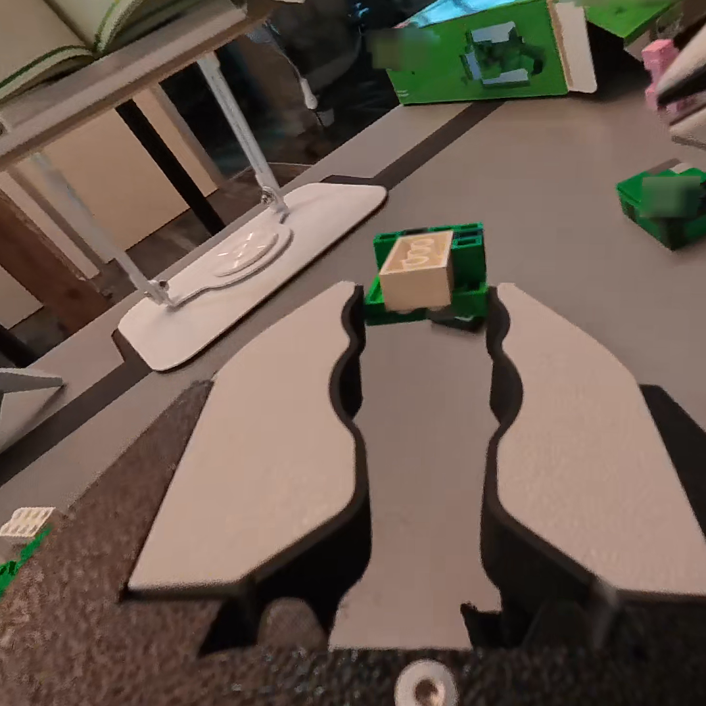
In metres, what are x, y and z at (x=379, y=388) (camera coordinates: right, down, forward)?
(0.016, 0.015, 0.255)

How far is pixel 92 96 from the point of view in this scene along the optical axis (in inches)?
13.36

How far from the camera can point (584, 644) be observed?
0.188ft

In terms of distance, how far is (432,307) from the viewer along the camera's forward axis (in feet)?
0.419

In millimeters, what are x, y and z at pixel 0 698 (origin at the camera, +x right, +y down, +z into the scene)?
(-34, 34, 60)

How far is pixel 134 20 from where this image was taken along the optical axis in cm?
34.6

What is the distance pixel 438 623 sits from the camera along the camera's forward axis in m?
0.161

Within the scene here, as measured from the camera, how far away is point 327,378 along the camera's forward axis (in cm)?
9.6

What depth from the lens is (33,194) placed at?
130.89 inches

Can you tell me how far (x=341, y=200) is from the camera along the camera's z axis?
458 millimetres

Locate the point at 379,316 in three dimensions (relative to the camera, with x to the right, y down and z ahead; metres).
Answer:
(0.008, -0.010, 0.133)

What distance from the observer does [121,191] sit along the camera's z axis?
355.7 cm
